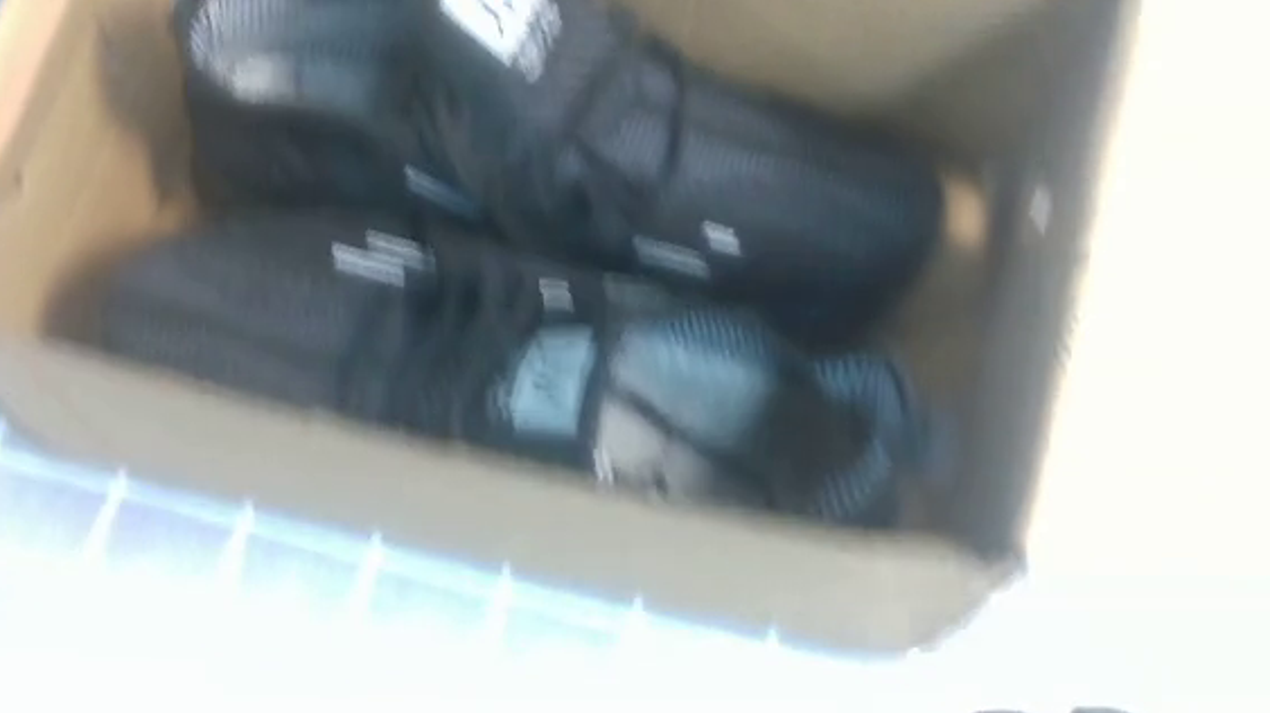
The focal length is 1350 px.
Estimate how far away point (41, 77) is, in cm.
40.9
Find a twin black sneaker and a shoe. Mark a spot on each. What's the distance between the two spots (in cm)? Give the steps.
Twin black sneaker: at (540, 120), depth: about 43.5 cm
Shoe: at (441, 335), depth: about 42.0 cm
Gap across the image: about 7.7 cm
Depth gap = 43.5 - 42.0 = 1.5 cm
Distance = sqrt(gap across the image^2 + depth gap^2) = sqrt(7.7^2 + 1.5^2) = 7.8 cm
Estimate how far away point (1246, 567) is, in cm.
47.5
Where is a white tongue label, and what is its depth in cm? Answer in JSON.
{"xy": [515, 43], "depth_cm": 42.6}
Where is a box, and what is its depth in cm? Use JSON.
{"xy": [59, 165], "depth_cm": 43.5}
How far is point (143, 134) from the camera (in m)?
0.482
